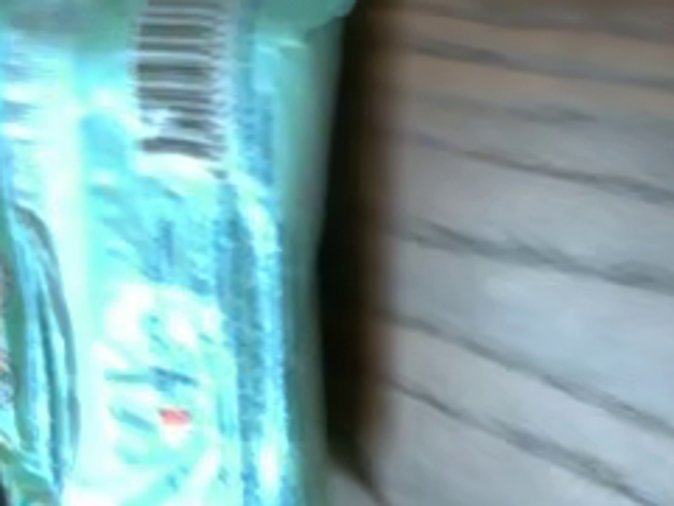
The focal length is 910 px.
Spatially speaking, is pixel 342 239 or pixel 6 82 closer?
pixel 6 82

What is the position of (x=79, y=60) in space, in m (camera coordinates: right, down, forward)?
(-0.036, -0.027, 0.126)

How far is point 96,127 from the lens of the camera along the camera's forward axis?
0.130 meters

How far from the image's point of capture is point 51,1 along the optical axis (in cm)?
12.9

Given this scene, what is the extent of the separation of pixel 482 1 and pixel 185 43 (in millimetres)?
43

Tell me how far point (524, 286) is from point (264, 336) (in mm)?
42

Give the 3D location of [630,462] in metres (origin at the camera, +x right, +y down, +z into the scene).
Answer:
(0.048, 0.034, 0.152)

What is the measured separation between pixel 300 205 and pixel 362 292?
0.108 feet

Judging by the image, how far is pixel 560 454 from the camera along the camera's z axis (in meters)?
0.159

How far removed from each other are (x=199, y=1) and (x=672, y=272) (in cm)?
7.8

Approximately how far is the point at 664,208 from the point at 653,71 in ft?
0.067

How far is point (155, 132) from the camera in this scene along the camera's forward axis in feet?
0.421

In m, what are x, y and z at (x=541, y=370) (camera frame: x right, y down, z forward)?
(0.034, 0.019, 0.153)

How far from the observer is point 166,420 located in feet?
0.500

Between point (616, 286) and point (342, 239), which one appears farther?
point (342, 239)

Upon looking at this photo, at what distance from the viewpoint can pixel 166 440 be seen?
154 millimetres

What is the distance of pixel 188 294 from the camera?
0.139m

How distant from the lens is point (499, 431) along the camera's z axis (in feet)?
0.534

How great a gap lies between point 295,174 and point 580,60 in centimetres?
4.4

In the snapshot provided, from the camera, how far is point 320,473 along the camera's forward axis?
164 mm
